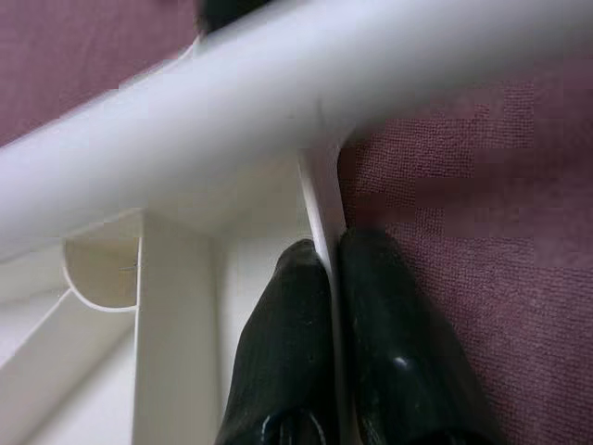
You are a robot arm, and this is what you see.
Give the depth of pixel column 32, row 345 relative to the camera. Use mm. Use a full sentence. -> Pixel column 32, row 345 has a depth from the camera of 134 millimetres.
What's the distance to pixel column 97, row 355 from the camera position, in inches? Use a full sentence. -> Relative to the camera, pixel column 97, row 355 sits at a depth of 5.8 inches.
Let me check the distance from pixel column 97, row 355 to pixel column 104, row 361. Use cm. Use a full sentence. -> distance from pixel column 97, row 355 to pixel column 104, row 361 is roughly 0.4 centimetres
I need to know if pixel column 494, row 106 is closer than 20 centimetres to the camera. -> Yes.
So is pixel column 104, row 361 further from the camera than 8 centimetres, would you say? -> Yes.
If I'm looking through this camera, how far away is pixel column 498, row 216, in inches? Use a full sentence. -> From the viewpoint of this photo, pixel column 498, row 216 is 3.5 inches away.
